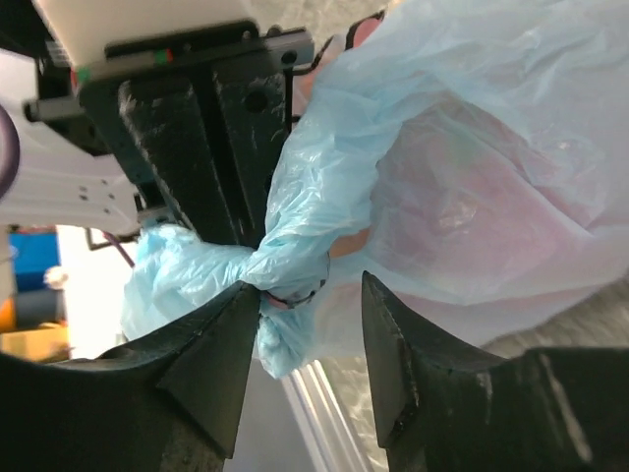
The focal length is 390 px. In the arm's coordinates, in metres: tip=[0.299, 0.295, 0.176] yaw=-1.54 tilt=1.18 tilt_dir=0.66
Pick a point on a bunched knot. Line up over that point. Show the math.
Bunched knot: pixel (293, 267)
Where the gripper would land: (330, 279)
Error right in the picture ≈ 0.013 m (measured in the arm's xy plane; from this camera angle, the point appears left of the landing spot)
Error up in the picture ≈ 0.008 m
Picture right, in the arm's axes = (cos(yaw), sin(yaw)) = (cos(-1.54), sin(-1.54)) = (0.031, -1.000)
Picture up, in the arm's axes = (-sin(yaw), cos(yaw)) = (1.000, 0.031)
Move = error right · picture right + error up · picture up = 0.013 · (0.031, -1.000) + 0.008 · (1.000, 0.031) = (0.008, -0.013) m
Target = tip + move = (0.299, 0.295) + (0.008, -0.013) = (0.307, 0.282) m
Length of the move = √(0.008² + (-0.013)²) = 0.015 m
Already lined up (within 0.02 m)? 0.015 < 0.02, so yes
